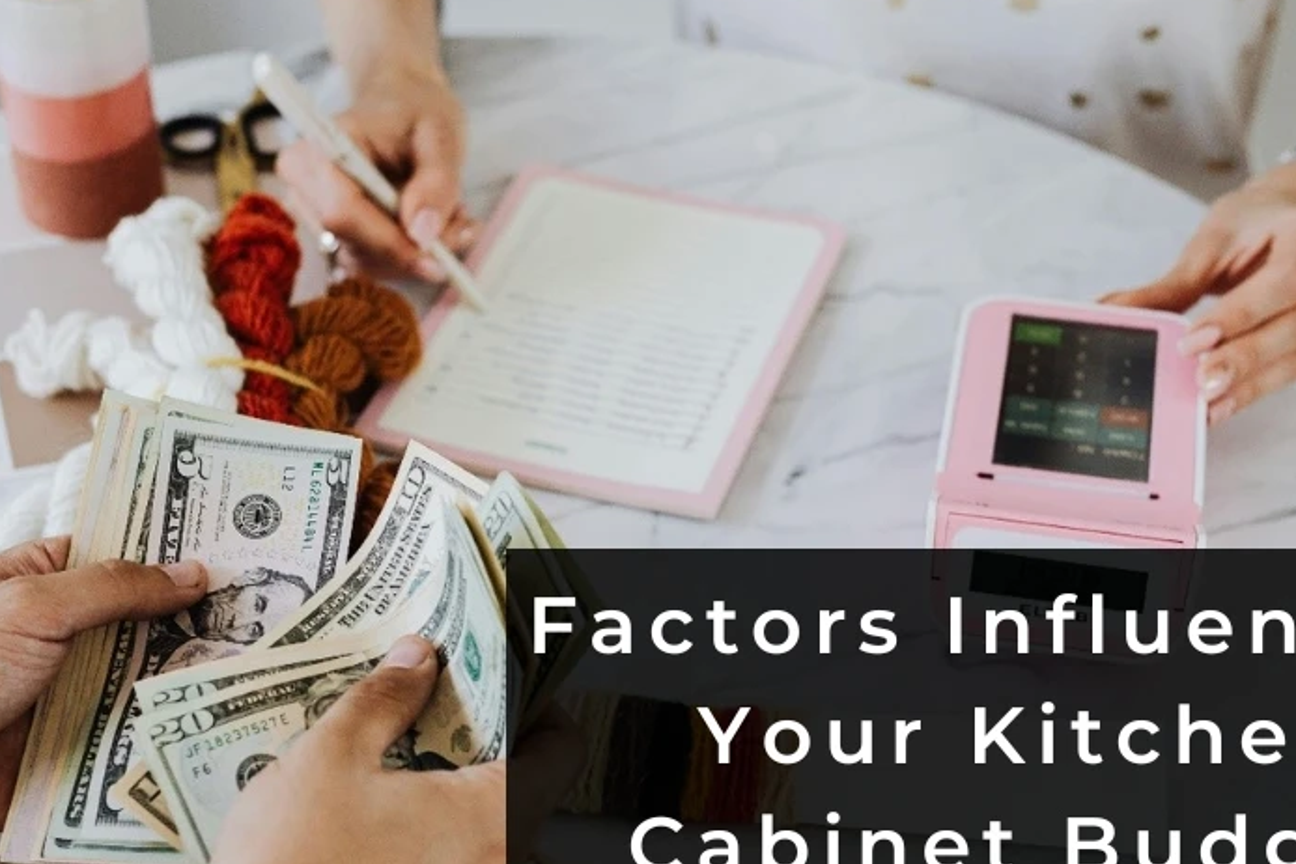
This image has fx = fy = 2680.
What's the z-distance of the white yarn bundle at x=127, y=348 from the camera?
About 99.0 cm from the camera.

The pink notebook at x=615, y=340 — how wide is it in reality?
My estimate is 14.0 cm.

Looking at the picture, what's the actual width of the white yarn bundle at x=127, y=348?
Close to 8.0 cm.

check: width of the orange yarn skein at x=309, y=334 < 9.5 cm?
Yes

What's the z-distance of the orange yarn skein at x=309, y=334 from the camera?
Close to 99.2 cm.

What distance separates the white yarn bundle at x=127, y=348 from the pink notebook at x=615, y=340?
Looks like 18.4 cm.

